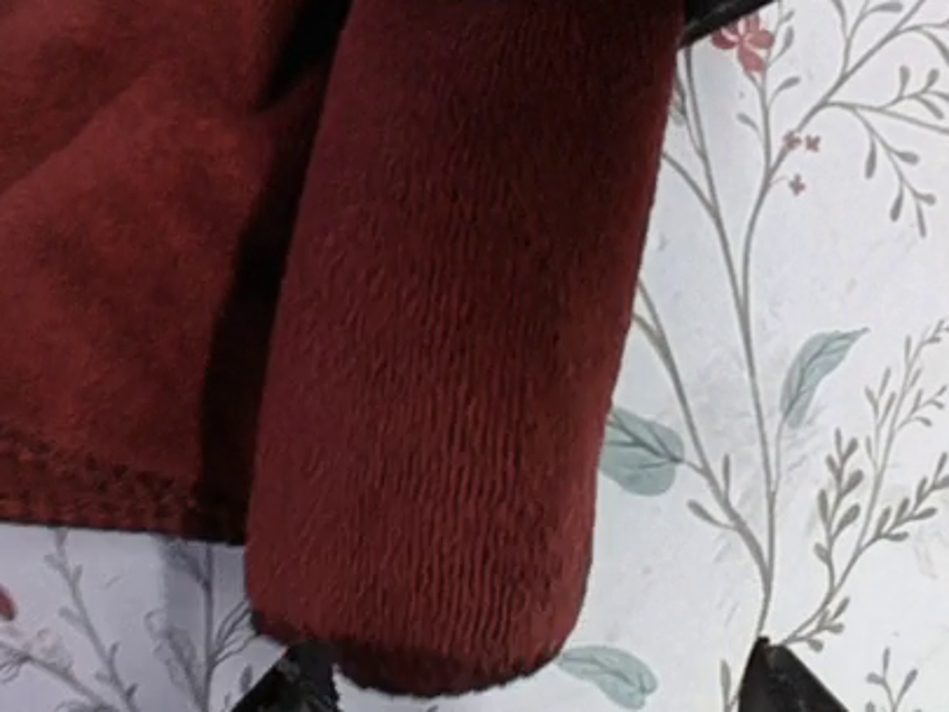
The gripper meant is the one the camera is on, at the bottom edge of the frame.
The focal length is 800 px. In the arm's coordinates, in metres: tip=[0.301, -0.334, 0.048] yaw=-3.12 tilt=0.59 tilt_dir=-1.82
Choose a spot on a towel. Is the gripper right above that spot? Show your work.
Towel: pixel (99, 153)
Spot straight below the gripper: (540, 685)
Offset right in the picture ≈ -0.066 m
Offset up in the picture ≈ 0.073 m
Picture right, in the arm's axes = (cos(yaw), sin(yaw)) = (cos(-3.12), sin(-3.12)) = (-1.000, -0.022)
Picture up, in the arm's axes = (-sin(yaw), cos(yaw)) = (0.022, -1.000)
Move = offset right × picture right + offset up × picture up = -0.066 × (-1.000, -0.022) + 0.073 × (0.022, -1.000) = (0.068, -0.072) m
New position = tip + move = (0.301, -0.334) + (0.068, -0.072) = (0.369, -0.406) m
Distance to move = √(0.068² + (-0.072)²) = 0.099 m
Lined up (within 0.02 m)? 0.099 ≥ 0.02, so no
